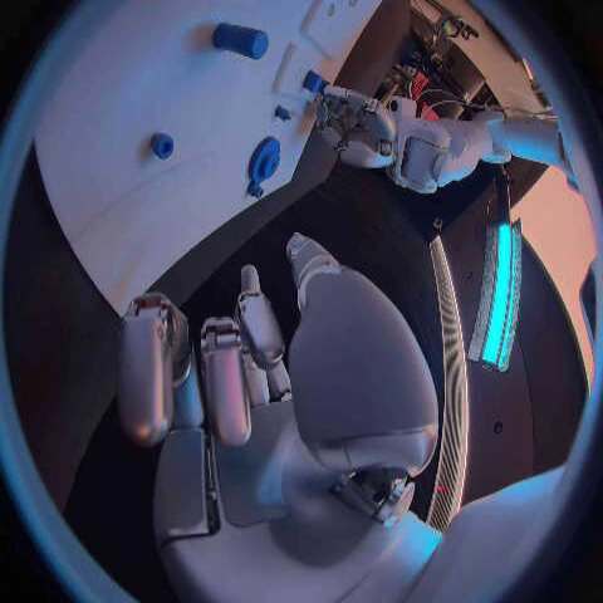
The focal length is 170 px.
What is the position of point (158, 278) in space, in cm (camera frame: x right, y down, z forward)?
(-17.5, -2.4, 17.1)

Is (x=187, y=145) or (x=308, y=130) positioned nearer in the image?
(x=187, y=145)

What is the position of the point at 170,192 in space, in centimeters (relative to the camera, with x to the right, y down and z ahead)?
(-11.8, -8.1, 11.8)

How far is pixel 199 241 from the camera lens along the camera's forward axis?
21.1 centimetres

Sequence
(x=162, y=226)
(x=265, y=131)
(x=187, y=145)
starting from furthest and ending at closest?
(x=265, y=131), (x=162, y=226), (x=187, y=145)

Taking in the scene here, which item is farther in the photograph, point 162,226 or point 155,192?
point 162,226

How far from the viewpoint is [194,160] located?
0.392 feet

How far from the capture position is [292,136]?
0.787ft

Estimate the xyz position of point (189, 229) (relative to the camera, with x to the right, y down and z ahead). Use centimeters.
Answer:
(-13.3, -7.1, 17.5)

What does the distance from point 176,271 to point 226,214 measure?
10.2cm

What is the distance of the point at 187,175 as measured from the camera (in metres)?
0.125

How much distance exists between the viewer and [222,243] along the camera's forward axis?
0.289 m

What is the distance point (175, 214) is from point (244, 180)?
4.53 inches

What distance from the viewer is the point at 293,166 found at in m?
0.334

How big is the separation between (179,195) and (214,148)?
0.169 feet

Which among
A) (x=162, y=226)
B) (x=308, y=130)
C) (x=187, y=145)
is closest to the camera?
(x=187, y=145)

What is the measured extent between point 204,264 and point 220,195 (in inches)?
4.60

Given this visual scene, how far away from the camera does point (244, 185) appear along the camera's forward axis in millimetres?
226

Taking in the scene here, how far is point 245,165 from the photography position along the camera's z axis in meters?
0.196

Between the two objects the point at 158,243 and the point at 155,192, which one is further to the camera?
the point at 158,243

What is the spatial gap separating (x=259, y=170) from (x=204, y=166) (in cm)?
9.8

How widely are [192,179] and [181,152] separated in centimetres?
3.4

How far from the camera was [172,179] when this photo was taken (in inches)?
4.37
